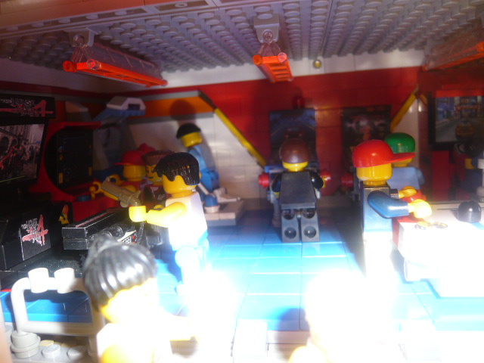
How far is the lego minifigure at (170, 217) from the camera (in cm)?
12.8
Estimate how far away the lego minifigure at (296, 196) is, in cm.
16.9
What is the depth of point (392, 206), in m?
0.113
